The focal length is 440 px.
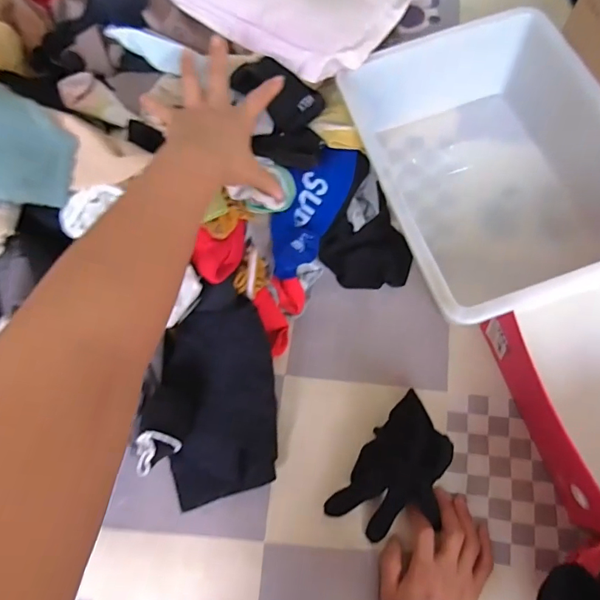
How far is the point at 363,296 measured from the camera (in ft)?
1.768

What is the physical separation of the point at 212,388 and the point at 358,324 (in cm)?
18.1

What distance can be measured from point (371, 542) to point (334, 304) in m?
0.271

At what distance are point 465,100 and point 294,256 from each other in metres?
0.362

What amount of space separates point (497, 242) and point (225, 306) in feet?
1.139

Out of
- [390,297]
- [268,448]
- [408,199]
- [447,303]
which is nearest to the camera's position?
[447,303]

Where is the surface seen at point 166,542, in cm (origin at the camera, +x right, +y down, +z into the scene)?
(-13.8, 25.6, 47.0)

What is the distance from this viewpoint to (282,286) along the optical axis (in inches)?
21.22

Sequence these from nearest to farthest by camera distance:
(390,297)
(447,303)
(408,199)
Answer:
(447,303), (390,297), (408,199)

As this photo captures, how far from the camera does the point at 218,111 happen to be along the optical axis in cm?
43.2

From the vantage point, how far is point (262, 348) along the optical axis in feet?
1.587

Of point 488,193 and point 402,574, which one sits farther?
point 488,193

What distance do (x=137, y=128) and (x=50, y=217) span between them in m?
0.131

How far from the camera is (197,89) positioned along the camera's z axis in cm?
46.8

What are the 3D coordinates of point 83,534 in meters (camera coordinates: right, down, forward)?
(-0.104, 0.115, 0.222)

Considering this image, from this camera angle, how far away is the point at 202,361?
48.5cm

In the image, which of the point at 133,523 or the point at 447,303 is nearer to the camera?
the point at 447,303

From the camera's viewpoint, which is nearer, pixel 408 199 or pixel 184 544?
pixel 184 544

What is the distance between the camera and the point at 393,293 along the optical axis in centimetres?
54.1

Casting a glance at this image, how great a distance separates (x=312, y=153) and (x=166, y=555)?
45.9 centimetres

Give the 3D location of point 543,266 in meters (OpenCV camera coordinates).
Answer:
(0.296, -0.040, 0.510)

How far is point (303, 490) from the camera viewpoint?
474mm

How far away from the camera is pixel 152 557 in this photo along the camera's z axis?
466 millimetres
